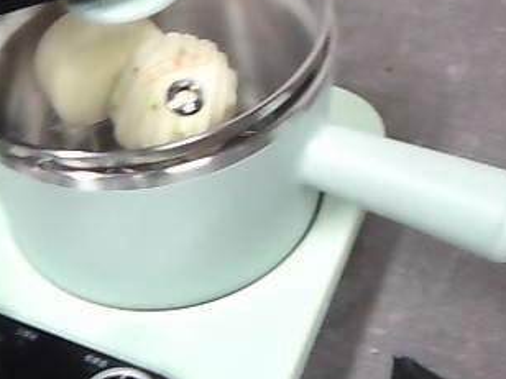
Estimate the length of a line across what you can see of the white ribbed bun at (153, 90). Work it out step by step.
Real size ≈ 5.5 cm
Opposite edges: (110, 102), (232, 71)
Size in the image = √((232 − 110)² + (102 − 71)²) = 126 px
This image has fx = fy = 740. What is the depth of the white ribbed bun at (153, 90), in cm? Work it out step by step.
Distance from the camera = focal length × real size / size in the image = 740 × 5.5 / 126 = 32.3 cm
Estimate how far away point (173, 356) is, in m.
0.303
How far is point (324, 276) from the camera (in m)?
0.321
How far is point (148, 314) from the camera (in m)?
0.319
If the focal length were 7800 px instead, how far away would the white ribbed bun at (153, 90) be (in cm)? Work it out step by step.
Distance from the camera = focal length × real size / size in the image = 7800 × 5.5 / 126 = 340.5 cm
